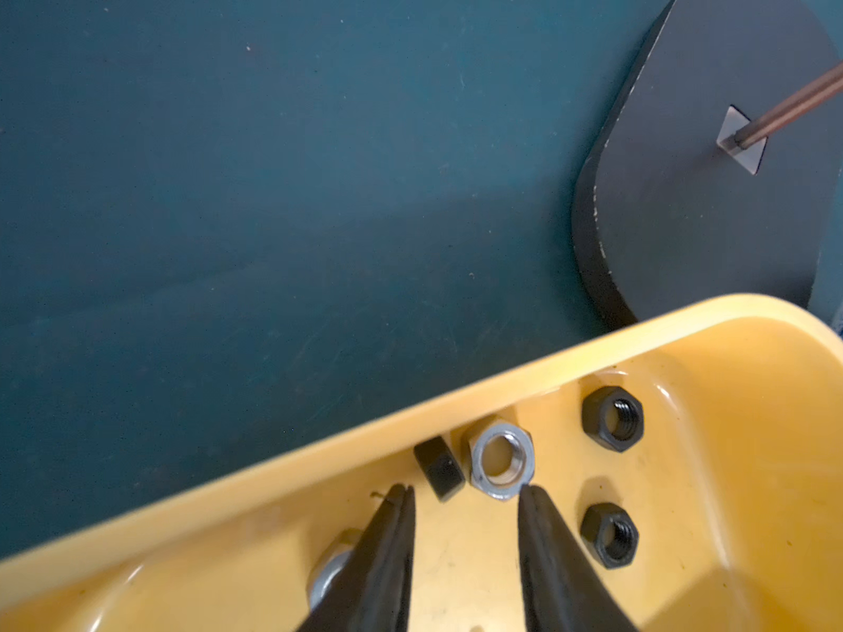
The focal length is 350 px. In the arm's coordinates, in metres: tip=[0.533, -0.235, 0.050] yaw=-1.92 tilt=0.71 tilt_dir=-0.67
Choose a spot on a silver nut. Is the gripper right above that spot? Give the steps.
Silver nut: at (501, 457)
Going straight down, the gripper lands at: (448, 481)
Error right in the image ≈ 0.020 m
Error up in the image ≈ 0.005 m
Image right, in the arm's axes = (cos(yaw), sin(yaw)) = (cos(-1.92), sin(-1.92)) = (-0.342, -0.940)
Image up, in the arm's axes = (-sin(yaw), cos(yaw)) = (0.940, -0.342)
Move = error right * image right + error up * image up = 0.020 * (-0.342, -0.940) + 0.005 * (0.940, -0.342) = (-0.002, -0.021) m
Target = tip + move = (0.533, -0.235) + (-0.002, -0.021) = (0.531, -0.256) m
Length of the move = sqrt((-0.002)^2 + (-0.021)^2) = 0.021 m
Lined up (within 0.02 m)? 0.021 >= 0.02, so no
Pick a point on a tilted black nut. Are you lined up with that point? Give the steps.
Tilted black nut: at (438, 467)
Going straight down, the gripper lands at: (448, 481)
Error right in the image ≈ -0.004 m
Error up in the image ≈ 0.005 m
Image right, in the arm's axes = (cos(yaw), sin(yaw)) = (cos(-1.92), sin(-1.92)) = (-0.342, -0.940)
Image up, in the arm's axes = (-sin(yaw), cos(yaw)) = (0.940, -0.342)
Move = error right * image right + error up * image up = -0.004 * (-0.342, -0.940) + 0.005 * (0.940, -0.342) = (0.006, 0.002) m
Target = tip + move = (0.533, -0.235) + (0.006, 0.002) = (0.539, -0.233) m
Length of the move = sqrt(0.006^2 + 0.002^2) = 0.006 m
Lined up (within 0.02 m)? 0.006 < 0.02, so yes
